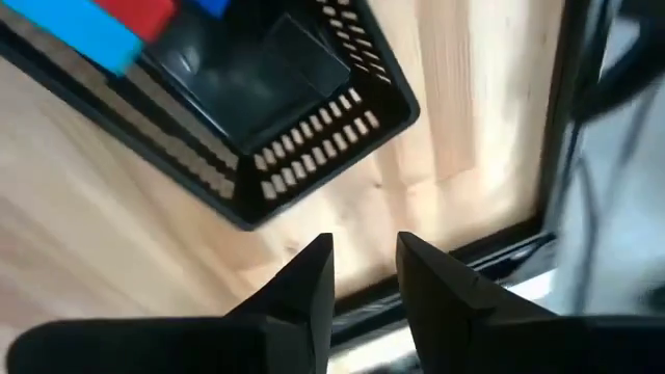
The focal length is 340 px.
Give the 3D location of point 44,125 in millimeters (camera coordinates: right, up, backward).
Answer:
(-155, 32, -175)

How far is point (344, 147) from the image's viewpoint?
0.182 m

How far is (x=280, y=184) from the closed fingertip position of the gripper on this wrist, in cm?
9.5

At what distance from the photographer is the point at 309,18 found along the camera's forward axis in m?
0.174

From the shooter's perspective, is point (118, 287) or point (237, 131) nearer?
point (237, 131)

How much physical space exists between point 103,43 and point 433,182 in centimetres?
24.1

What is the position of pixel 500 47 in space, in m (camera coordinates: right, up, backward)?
(0.106, 0.092, -0.219)

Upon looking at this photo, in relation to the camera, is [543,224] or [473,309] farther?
[543,224]

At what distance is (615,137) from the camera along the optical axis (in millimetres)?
278

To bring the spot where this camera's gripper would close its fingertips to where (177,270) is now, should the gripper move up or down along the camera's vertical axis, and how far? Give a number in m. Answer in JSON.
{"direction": "down", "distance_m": 0.049}

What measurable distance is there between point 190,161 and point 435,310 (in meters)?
0.136

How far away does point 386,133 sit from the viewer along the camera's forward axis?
173mm

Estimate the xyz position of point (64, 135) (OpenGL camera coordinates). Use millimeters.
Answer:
(-149, 28, -181)

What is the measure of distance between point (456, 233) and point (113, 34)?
0.318 m

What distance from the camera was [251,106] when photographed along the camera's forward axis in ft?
0.647

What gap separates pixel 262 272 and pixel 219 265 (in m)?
0.039

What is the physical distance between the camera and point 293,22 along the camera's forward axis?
0.172 metres

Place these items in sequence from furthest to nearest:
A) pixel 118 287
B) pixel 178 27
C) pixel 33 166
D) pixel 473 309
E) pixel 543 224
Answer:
pixel 543 224 → pixel 118 287 → pixel 33 166 → pixel 178 27 → pixel 473 309

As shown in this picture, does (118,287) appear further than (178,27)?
Yes

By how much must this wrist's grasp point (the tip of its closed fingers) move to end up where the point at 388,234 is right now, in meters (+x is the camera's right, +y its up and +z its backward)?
(0.035, -0.026, -0.205)

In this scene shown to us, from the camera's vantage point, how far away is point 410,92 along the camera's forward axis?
16.1 centimetres

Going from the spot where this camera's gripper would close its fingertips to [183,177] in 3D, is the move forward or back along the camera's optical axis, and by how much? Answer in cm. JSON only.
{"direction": "forward", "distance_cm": 4.6}

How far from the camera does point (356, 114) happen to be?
18.7cm

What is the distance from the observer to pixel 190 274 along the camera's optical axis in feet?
0.907

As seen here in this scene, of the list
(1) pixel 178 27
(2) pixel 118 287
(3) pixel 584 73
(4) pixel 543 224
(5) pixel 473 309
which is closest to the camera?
(5) pixel 473 309

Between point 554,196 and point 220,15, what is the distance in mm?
317

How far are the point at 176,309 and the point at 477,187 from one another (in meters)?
0.293
